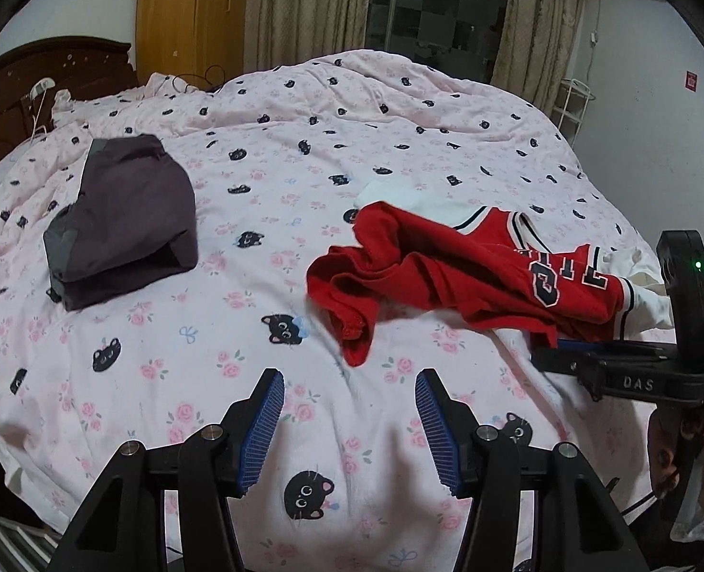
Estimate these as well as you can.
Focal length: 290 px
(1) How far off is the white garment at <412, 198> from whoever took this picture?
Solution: 39.0 cm.
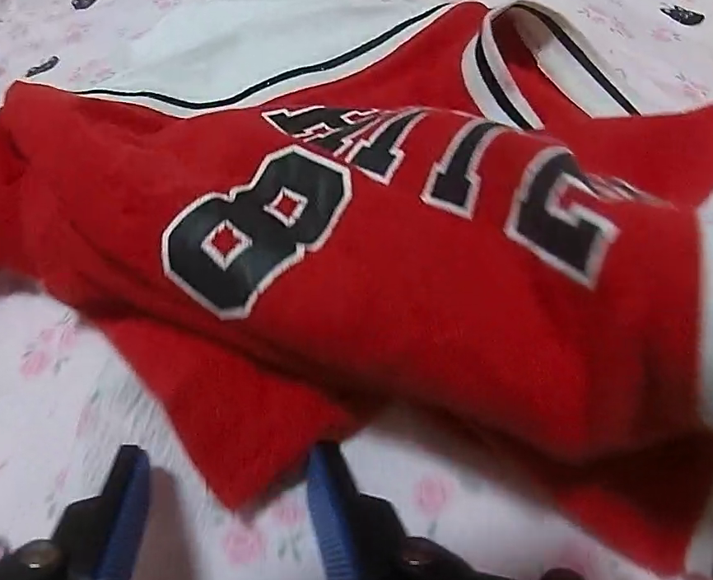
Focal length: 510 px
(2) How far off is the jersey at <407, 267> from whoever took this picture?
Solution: 10.1 cm.
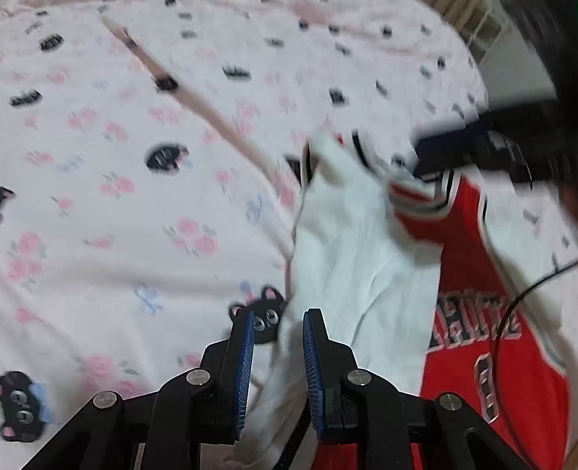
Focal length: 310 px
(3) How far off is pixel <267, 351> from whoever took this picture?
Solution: 12.9 cm.
